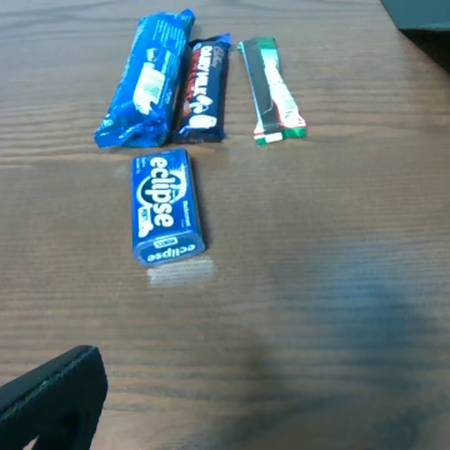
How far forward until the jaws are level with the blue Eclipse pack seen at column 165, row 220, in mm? 144 mm from the fingertips.
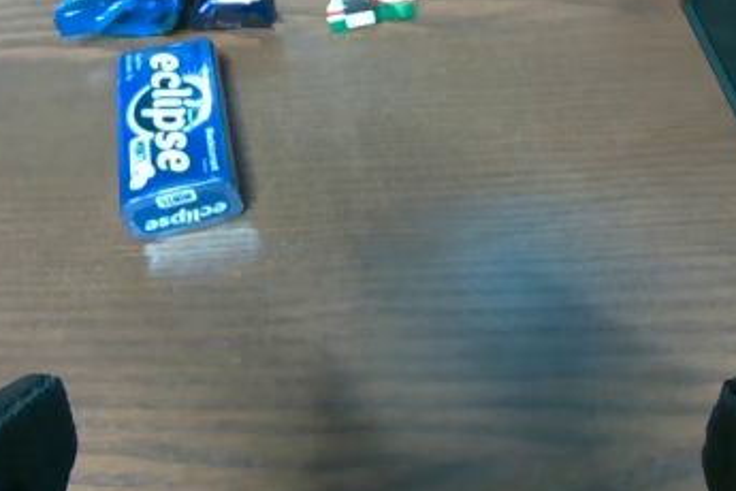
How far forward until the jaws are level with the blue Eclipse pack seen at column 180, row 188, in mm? 136 mm from the fingertips.
